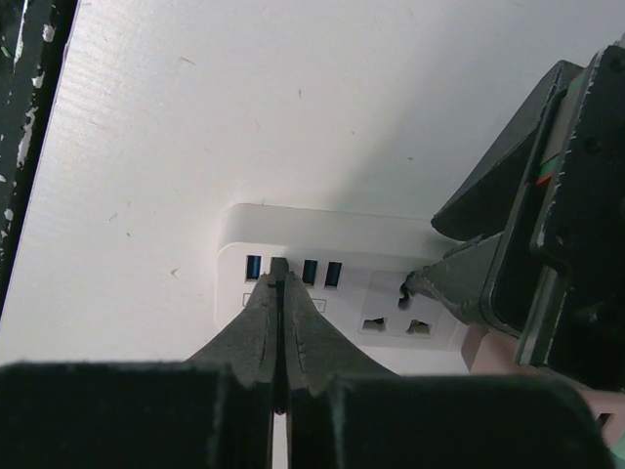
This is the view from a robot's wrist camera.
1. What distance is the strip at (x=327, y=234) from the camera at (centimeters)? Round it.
17 centimeters
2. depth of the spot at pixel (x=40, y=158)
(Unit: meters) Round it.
0.16 meters
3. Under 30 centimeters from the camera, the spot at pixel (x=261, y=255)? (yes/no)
yes
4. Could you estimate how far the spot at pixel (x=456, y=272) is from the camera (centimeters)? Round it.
12 centimeters
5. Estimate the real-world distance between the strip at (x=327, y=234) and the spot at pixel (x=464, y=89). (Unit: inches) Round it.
3 inches
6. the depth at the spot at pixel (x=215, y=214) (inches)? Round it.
7 inches
